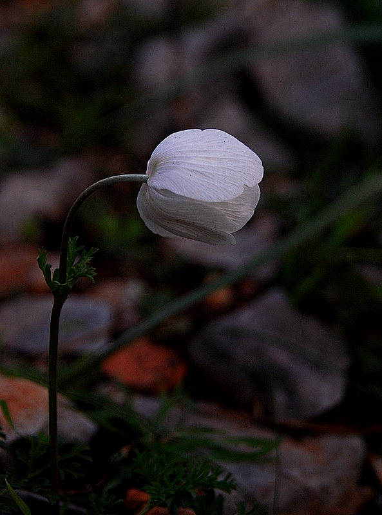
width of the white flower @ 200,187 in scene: 1.5 inches
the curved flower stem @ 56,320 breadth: 0.1 inches
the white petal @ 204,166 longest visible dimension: 1.3 inches
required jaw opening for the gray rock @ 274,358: 2.3 inches
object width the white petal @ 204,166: 0.8 inches
